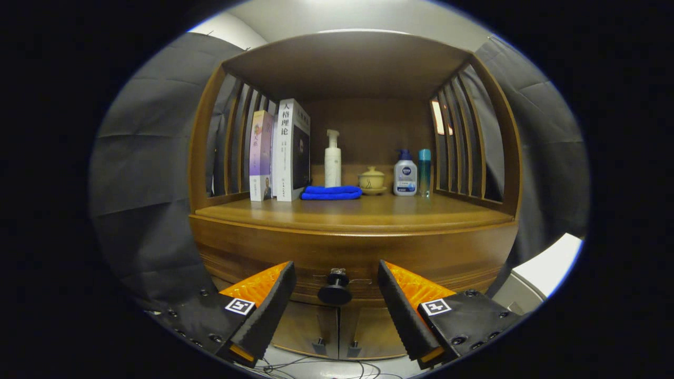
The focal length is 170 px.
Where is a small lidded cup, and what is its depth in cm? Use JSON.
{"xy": [372, 180], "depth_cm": 43.1}
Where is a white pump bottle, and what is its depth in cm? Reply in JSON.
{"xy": [332, 160], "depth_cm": 42.7}
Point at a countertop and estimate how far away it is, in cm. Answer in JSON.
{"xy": [358, 210], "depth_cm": 27.3}
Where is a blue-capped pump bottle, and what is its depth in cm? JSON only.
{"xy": [405, 175], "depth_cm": 41.8}
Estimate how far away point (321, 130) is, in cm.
52.3
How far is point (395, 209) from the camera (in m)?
0.280
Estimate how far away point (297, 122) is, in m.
0.368
